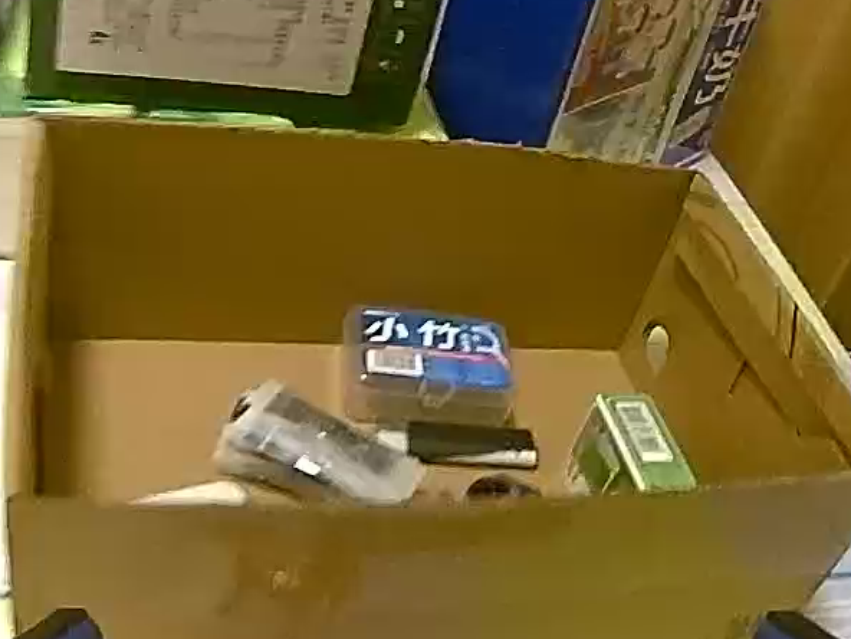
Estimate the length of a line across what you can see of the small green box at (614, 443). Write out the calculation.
Real size ≈ 4.8 cm
Edge pixels: (575, 443), (674, 443)
Size in pixels = 674 - 575 = 99 px
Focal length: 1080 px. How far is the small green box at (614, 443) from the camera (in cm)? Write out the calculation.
Depth = focal length · real size / size in pixels = 1080 · 4.8 / 99 = 52.4 cm
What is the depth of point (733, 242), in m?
0.513
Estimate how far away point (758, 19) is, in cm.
76.3
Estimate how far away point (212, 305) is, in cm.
52.6
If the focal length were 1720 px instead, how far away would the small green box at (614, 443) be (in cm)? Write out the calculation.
Depth = focal length · real size / size in pixels = 1720 · 4.8 / 99 = 83.4 cm
